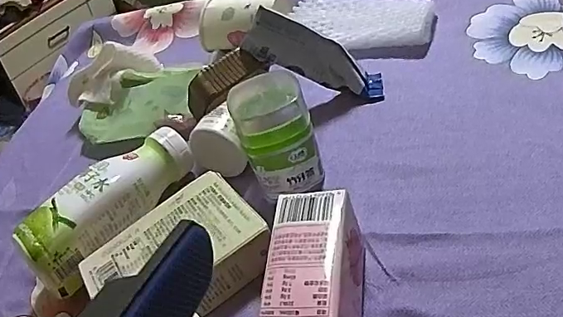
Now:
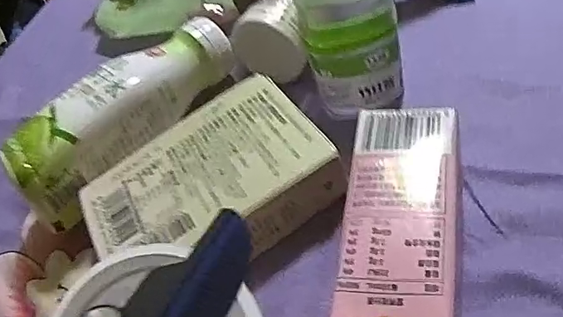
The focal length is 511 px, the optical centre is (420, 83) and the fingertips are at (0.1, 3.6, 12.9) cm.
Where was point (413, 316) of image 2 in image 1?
out of view
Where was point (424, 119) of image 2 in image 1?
[322, 198]
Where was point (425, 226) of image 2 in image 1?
[318, 272]
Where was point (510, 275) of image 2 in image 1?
[399, 311]
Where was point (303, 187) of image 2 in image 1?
[244, 254]
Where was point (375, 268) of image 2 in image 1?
[284, 301]
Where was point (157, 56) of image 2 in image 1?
[132, 159]
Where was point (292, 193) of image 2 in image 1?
[235, 258]
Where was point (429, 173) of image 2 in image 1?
[324, 235]
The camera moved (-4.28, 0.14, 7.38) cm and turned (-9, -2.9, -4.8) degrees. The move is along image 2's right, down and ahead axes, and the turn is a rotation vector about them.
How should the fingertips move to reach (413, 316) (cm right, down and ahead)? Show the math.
Match in image 1: out of view, so can't triangulate
Depth by eye ≈ 14.1 cm
Right of the camera ≈ -0.2 cm
Down from the camera ≈ 6.9 cm
From the fingertips = (right, down, depth) − fingertips = (-0.2, 6.9, 14.1) − (0.1, 3.6, 12.9) = (-0.3, 3.3, 1.2) cm
Between the fingers? no
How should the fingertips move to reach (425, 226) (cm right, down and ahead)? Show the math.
Match in image 1: (318, 272)
Lens distortion: too large to triangulate
Depth by eye ≈ 16.2 cm
Right of the camera ≈ 0.2 cm
Down from the camera ≈ 4.7 cm
From the fingertips = (right, down, depth) − fingertips = (0.2, 4.7, 16.2) − (0.1, 3.6, 12.9) = (0.1, 1.1, 3.3) cm
Between the fingers? no
